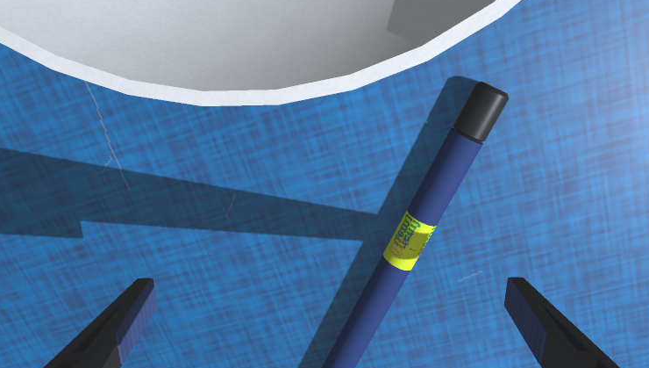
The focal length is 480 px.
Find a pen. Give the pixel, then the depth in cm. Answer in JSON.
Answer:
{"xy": [410, 238], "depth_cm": 13.6}

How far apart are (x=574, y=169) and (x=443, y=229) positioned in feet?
0.132

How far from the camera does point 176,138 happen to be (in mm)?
139

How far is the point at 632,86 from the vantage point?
129mm

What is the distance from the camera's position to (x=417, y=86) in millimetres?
131

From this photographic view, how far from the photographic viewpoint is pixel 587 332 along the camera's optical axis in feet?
0.508

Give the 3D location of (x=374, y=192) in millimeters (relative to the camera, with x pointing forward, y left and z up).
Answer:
(142, -15, -3)

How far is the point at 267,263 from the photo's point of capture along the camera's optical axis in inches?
5.95

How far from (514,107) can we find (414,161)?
1.20 inches

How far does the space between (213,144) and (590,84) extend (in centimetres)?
10.4

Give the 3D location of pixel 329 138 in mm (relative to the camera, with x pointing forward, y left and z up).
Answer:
(137, -1, 13)

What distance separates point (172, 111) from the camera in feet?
0.447

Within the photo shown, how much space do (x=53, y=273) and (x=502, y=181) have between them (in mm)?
142

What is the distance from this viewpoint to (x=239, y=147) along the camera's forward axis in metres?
0.139

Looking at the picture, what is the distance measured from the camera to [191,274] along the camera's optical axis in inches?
6.05
